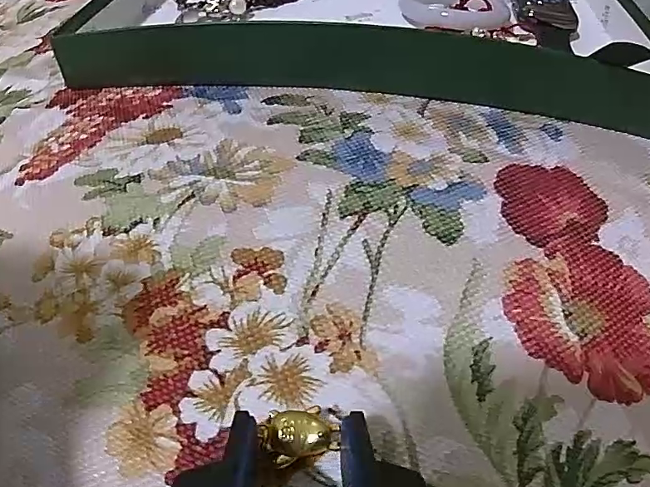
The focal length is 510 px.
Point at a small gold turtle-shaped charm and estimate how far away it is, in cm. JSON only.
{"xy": [289, 435], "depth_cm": 12.5}
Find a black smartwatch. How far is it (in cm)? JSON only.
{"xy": [543, 7], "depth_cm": 24.6}
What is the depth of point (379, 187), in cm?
18.4
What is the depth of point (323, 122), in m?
0.209
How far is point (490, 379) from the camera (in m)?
0.136
